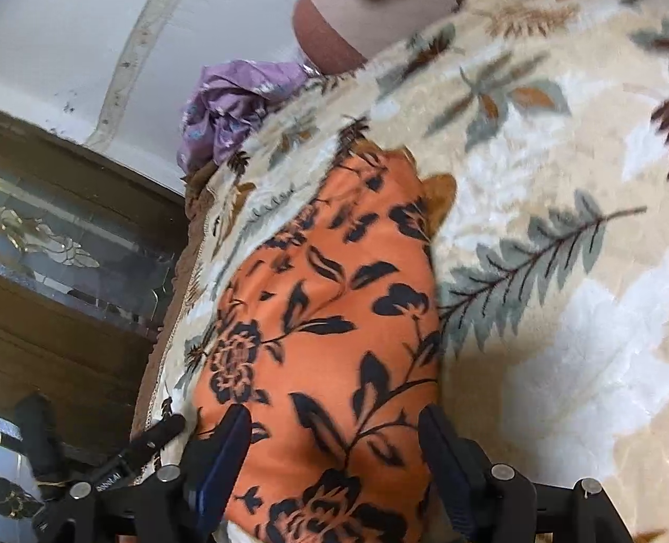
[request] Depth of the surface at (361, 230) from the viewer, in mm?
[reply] 196 mm
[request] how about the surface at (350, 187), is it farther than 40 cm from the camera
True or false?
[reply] False
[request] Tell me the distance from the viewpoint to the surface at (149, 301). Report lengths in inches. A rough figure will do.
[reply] 40 in
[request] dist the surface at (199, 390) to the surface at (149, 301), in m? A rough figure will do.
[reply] 0.92 m
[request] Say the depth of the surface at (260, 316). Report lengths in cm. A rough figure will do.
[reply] 22 cm
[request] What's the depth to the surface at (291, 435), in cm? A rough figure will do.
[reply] 16 cm
